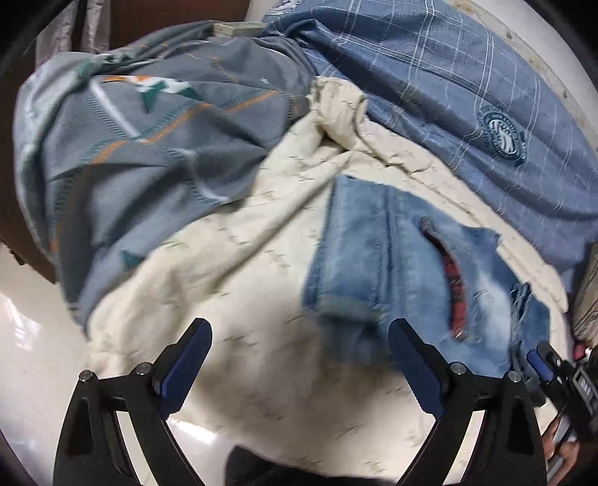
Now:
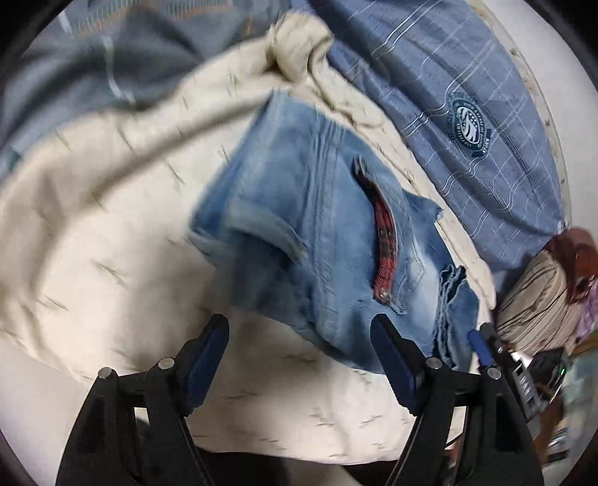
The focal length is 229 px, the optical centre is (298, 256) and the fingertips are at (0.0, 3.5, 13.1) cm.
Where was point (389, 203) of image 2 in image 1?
[454, 250]
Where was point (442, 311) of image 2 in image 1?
[515, 329]
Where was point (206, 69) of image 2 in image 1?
[274, 157]
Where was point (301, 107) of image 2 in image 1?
[363, 187]
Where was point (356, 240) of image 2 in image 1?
[434, 291]
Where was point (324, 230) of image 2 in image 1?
[408, 289]
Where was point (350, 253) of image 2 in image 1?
[431, 304]
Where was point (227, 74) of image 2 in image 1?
[293, 158]
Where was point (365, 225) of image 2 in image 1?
[440, 276]
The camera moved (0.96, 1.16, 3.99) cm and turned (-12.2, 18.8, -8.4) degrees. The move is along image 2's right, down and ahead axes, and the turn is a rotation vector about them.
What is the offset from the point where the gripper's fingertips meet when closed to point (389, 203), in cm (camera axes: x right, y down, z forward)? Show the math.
Same point in image 1: (454, 250)
Lens distortion: too large to triangulate
Depth by eye ≈ 17.4 cm
Right of the camera ≈ 7.5 cm
Down from the camera ≈ -4.4 cm
From the fingertips = (right, down, depth) − fingertips = (7.5, -4.4, 17.4) − (0.0, 3.5, 13.1) = (7.5, -7.9, 4.3) cm
Between the fingers? no
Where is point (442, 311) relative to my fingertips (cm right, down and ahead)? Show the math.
Same point in image 1: (515, 329)
Lens distortion: too large to triangulate
Depth by eye ≈ 25.8 cm
Right of the camera ≈ 19.4 cm
Down from the camera ≈ 7.3 cm
From the fingertips = (right, down, depth) − fingertips = (19.4, 7.3, 25.8) − (0.0, 3.5, 13.1) = (19.4, 3.8, 12.7) cm
Between the fingers? no
